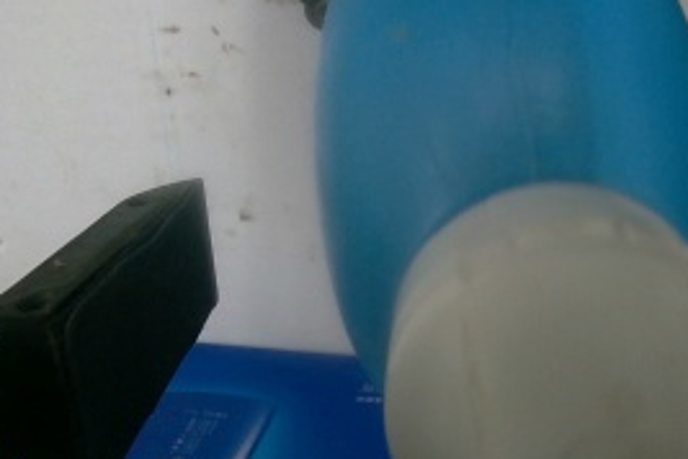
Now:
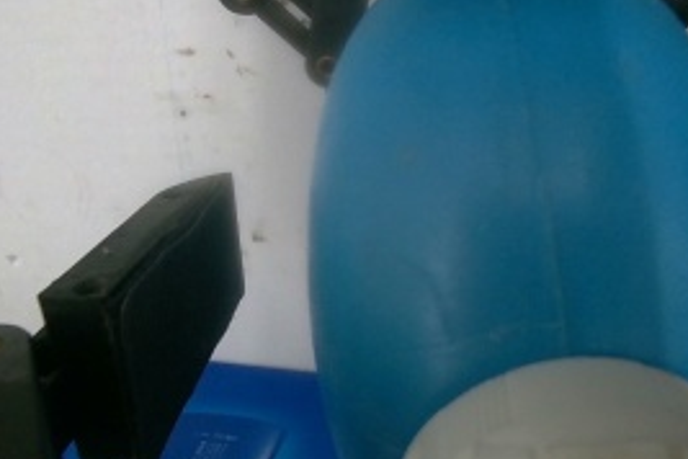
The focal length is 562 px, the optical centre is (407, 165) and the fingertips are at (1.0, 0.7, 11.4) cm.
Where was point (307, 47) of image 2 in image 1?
out of view
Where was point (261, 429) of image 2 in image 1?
[252, 405]
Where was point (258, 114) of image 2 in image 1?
[245, 92]
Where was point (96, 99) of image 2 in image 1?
[80, 78]
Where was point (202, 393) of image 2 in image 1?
[187, 376]
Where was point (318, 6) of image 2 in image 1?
out of view
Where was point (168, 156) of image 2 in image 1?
[154, 135]
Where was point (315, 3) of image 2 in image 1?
out of view
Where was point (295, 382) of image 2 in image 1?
[287, 361]
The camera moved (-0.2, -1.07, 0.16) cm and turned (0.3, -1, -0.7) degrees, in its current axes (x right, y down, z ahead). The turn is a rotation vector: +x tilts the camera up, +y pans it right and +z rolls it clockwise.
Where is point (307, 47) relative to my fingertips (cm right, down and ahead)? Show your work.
Match in image 1: out of view, so can't triangulate
Depth ≈ 11.6 cm
Right of the camera = (x - centre x) · depth / focal length = (307 - 407) · 11.6 / 562 = -2.1 cm
Down from the camera = (y - centre y) · depth / focal length = (47 - 165) · 11.6 / 562 = -2.4 cm
Offset = (right, down, depth) - fingertips = (-2.1, -2.4, 11.6) - (1.0, 0.7, 11.4) = (-3.1, -3.1, 0.2) cm
Between the fingers? no
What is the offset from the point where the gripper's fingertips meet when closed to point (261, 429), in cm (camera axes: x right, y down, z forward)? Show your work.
Match in image 1: (252, 405)
Lens distortion: small
Corrected for the turn = (252, 405) rotated by (-0.3, 1, 0.7) degrees = (259, 406)
Shift in y = 406 - 429 = -23 px
Pixels from centre = 406 - 165 = 241 px
Depth = (focal length · move down - pixels from centre · move ahead) / shift = (562 · (-1.07) - 241 · 0.16) / (-23) = (-601.34 - 38.56) / (-23) = -639.9 / (-23) = 27.8 cm
Right of the camera ≈ -7.3 cm
Down from the camera ≈ 13.2 cm
Offset = (right, down, depth) - fingertips = (-7.3, 13.2, 27.8) - (1.0, 0.7, 11.4) = (-8.3, 12.5, 16.4) cm
Between the fingers? no
